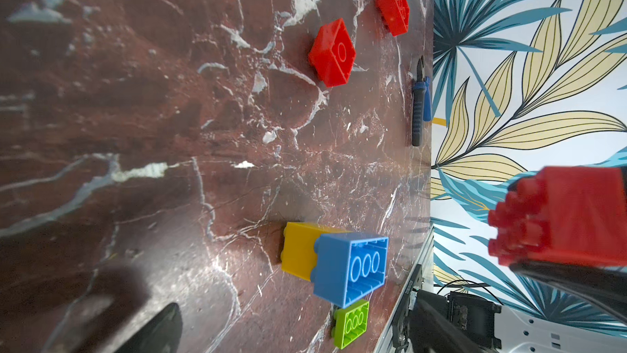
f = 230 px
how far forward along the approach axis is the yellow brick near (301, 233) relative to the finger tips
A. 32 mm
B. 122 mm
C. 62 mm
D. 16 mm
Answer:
C
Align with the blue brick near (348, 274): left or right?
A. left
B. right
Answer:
B
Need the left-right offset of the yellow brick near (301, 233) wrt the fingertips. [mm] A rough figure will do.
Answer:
4 mm to the right.
